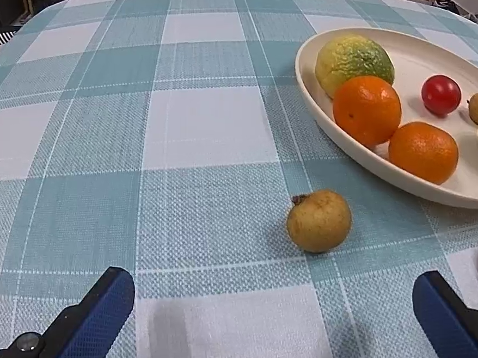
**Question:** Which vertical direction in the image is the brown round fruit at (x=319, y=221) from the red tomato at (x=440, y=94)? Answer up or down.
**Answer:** down

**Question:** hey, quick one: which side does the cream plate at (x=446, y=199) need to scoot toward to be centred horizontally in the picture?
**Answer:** left

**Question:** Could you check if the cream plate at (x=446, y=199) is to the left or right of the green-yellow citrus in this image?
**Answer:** right

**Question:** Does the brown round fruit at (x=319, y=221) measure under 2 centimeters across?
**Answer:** no

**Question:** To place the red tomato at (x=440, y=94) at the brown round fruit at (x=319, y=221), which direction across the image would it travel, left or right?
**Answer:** left

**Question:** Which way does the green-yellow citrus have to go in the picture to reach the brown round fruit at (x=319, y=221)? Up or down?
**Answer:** down

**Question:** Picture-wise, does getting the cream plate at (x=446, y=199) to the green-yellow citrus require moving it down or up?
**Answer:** up

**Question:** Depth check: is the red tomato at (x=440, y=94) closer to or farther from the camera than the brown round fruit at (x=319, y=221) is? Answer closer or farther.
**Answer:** farther

